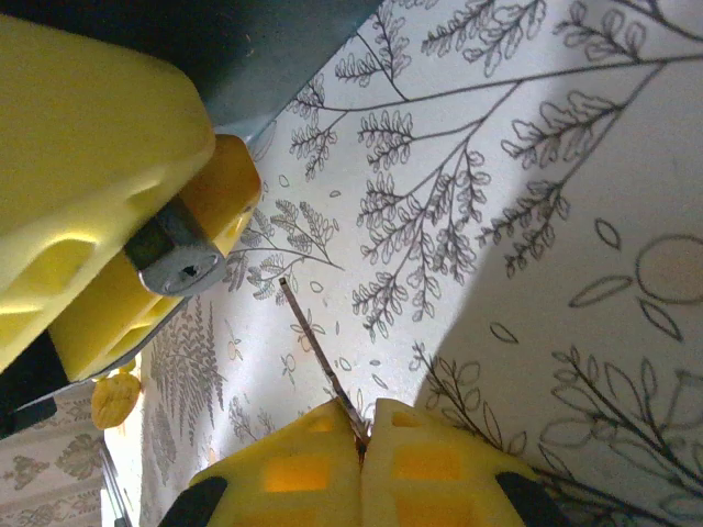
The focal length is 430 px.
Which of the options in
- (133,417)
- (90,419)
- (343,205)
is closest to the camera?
(343,205)

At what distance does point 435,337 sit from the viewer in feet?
0.287

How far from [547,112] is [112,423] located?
1.221ft

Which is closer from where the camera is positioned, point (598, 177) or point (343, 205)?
point (598, 177)

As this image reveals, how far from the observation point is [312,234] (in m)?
0.124

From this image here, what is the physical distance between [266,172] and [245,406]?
0.093 meters

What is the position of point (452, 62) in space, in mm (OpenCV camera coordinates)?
(18, -38, 81)

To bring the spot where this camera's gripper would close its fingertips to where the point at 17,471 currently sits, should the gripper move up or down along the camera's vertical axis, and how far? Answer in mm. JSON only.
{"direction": "down", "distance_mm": 256}

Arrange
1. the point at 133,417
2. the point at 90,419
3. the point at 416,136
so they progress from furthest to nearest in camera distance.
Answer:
the point at 90,419
the point at 133,417
the point at 416,136

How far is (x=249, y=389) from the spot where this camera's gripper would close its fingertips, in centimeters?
8.6

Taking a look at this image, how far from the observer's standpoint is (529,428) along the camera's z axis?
71mm

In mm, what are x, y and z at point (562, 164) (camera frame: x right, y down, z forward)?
(32, -15, 65)

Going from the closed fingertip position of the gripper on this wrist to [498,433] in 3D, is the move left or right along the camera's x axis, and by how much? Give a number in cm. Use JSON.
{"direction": "right", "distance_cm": 2.4}

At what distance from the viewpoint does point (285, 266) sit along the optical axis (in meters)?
0.139

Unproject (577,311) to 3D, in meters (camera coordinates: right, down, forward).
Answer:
(0.034, 0.007, 0.064)

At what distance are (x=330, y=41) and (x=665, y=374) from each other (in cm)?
9.6

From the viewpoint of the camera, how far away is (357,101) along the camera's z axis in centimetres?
10.4

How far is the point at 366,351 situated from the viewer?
106 millimetres

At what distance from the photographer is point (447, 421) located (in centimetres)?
8.6

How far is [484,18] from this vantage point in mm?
75

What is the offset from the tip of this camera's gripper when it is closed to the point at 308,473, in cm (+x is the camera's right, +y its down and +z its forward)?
(-0.9, 0.0, -2.1)

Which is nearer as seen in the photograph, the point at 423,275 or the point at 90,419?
the point at 423,275

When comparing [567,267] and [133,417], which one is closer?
[567,267]

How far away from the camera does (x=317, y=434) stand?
7.7 centimetres

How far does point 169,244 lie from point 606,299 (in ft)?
0.218

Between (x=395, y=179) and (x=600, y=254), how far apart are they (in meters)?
0.046

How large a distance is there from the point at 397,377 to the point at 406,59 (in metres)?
0.069
